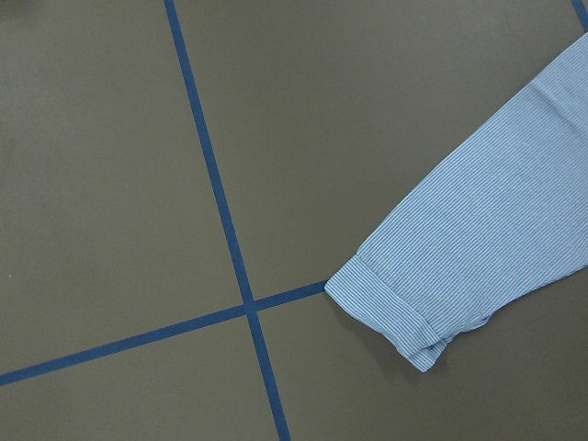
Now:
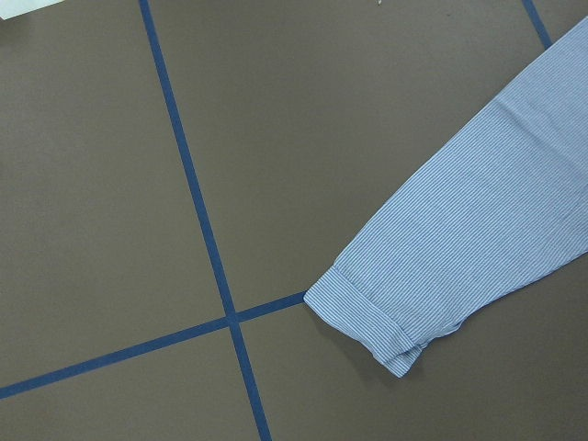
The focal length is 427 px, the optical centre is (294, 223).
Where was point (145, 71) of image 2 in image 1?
[163, 46]
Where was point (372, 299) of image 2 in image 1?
[396, 290]
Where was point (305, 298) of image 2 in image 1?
[326, 287]
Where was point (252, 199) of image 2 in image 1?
[272, 183]
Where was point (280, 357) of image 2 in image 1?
[299, 348]
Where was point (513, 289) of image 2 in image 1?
[544, 284]
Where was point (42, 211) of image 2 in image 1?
[54, 191]
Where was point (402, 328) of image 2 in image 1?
[428, 321]
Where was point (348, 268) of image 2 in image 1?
[372, 258]
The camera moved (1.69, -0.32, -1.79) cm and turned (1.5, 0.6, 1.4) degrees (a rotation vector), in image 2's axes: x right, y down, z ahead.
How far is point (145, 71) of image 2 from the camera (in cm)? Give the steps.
Match in image 1: (163, 46)
Lens distortion: small
Corrected for the turn = (163, 46) rotated by (-1.5, -0.6, -1.4) degrees = (155, 62)
Disparity in x = 155 - 145 = 10 px
Pixels from centre = 155 - 294 = -139 px
Depth = (focal length · move right - pixels from centre · move ahead) / disparity = (427 · 1.69 - (-139) · (-1.79)) / 10 = (721.63 - 248.81) / 10 = 472.82 / 10 = 47.3 cm
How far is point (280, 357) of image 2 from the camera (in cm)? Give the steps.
Match in image 1: (299, 348)
Lens distortion: small
Corrected for the turn = (299, 348) rotated by (-1.5, -0.6, -1.4) degrees = (298, 360)
Disparity in x = 298 - 280 = 18 px
Pixels from centre = 298 - 294 = 4 px
Depth = (focal length · move right - pixels from centre · move ahead) / disparity = (427 · 1.69 - 4 · (-1.79)) / 18 = (721.63 - (-7.16)) / 18 = 728.79 / 18 = 40.5 cm
